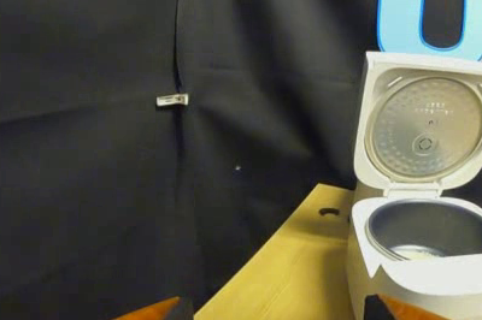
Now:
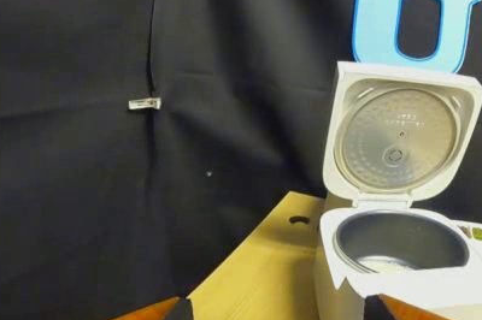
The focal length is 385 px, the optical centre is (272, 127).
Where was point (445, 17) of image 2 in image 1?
[468, 6]
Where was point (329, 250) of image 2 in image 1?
[362, 240]
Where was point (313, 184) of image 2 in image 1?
[343, 175]
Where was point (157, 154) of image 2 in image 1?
[185, 150]
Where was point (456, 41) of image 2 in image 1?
[480, 30]
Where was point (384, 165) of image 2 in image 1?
[414, 154]
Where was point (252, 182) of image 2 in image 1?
[281, 175]
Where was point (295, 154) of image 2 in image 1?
[324, 146]
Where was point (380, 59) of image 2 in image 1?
[406, 49]
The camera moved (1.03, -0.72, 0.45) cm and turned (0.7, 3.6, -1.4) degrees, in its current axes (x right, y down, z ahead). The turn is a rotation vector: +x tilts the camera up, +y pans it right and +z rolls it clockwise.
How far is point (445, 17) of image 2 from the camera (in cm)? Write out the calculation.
In image 1: (468, 6)
Lens distortion: too large to triangulate
Depth ≈ 82.6 cm
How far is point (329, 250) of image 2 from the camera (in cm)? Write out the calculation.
In image 1: (362, 240)
Lens distortion: too large to triangulate
Depth ≈ 51.6 cm
